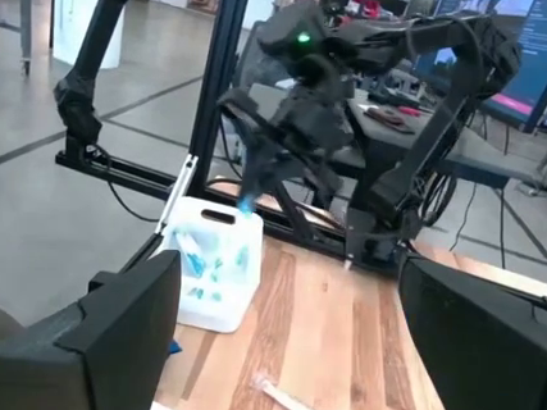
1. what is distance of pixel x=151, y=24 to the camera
5.66 meters
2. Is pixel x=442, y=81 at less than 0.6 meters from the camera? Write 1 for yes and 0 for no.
0
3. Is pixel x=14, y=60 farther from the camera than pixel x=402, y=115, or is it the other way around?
pixel x=14, y=60
